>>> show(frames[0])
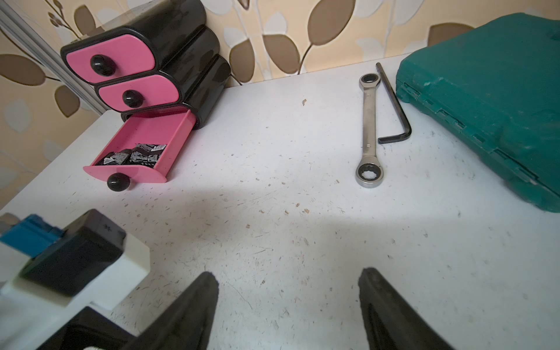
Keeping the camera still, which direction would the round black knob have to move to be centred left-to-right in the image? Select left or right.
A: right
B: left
A
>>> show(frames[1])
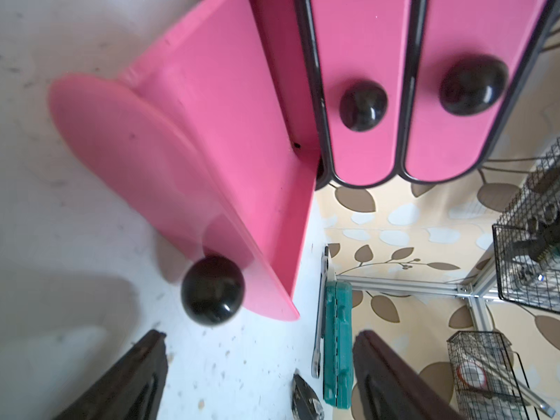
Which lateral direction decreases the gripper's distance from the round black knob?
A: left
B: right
B
